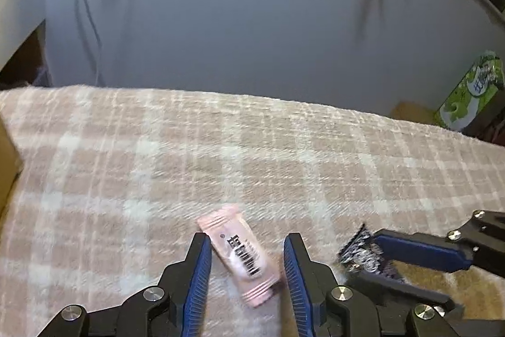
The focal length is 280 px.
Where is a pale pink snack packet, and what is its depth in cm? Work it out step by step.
Location: (239, 249)
Endpoints: (224, 264), (259, 243)
Size in the image = sqrt((259 - 224)^2 + (264 - 243)^2) = 41 px
True size: about 1.9 cm
Depth = focal length * true size / size in the image = 280 * 1.9 / 41 = 13.0 cm
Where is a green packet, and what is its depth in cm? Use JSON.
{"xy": [470, 92], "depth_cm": 61.6}
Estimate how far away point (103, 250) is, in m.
0.11
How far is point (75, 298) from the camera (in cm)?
9.7
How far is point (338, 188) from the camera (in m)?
0.17
